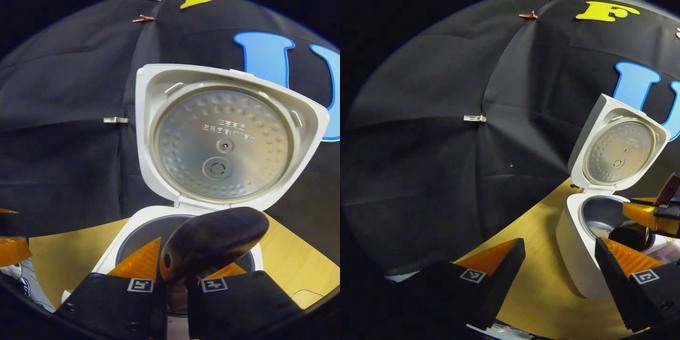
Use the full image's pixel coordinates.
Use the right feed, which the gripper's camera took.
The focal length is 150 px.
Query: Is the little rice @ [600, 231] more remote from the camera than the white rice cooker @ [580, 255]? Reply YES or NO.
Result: YES
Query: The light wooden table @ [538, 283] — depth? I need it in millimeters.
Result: 231 mm
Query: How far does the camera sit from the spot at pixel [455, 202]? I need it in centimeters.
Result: 65.0 cm
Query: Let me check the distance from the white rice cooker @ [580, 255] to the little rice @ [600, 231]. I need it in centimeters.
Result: 18.6 cm
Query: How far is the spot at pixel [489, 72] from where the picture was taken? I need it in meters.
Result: 0.488 m
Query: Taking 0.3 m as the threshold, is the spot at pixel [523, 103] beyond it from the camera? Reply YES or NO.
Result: YES
